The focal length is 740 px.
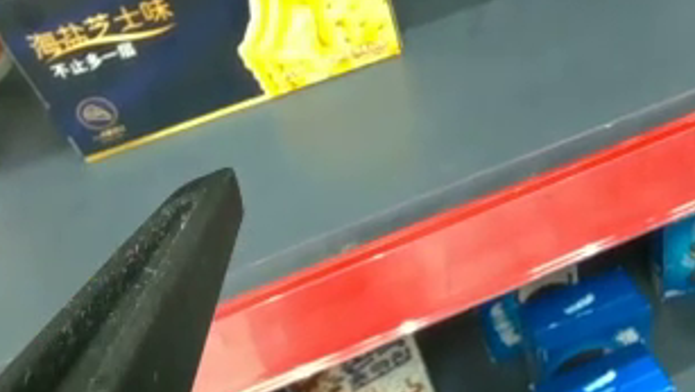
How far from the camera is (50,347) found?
0.091 metres

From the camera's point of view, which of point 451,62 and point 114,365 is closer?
point 114,365

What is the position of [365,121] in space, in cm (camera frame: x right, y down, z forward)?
(1.0, -3.3, 34.1)

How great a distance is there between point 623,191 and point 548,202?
0.109 feet

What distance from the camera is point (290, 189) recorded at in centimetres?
31.9

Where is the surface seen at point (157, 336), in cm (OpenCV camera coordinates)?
(-2.3, 1.8, 9.8)

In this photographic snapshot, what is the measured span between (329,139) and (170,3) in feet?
0.280

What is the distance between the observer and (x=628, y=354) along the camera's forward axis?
516 millimetres

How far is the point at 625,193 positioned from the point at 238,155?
0.170 metres

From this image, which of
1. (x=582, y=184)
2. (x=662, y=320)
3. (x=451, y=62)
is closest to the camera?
(x=582, y=184)

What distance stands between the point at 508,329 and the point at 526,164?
407mm

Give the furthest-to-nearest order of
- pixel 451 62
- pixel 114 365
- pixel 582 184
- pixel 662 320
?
1. pixel 662 320
2. pixel 451 62
3. pixel 582 184
4. pixel 114 365

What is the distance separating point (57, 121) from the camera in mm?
355

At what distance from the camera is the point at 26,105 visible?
42.5cm

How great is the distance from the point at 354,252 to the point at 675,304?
1.709 feet

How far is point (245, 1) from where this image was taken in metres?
0.338

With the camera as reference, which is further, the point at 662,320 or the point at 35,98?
the point at 662,320

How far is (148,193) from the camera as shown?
1.126 ft

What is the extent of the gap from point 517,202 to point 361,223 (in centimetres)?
6.2

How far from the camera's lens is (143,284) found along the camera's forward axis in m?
0.101

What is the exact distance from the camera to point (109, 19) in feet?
1.082

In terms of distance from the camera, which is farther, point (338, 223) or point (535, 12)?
point (535, 12)

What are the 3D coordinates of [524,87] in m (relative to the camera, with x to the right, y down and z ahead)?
(0.080, -0.049, 0.331)
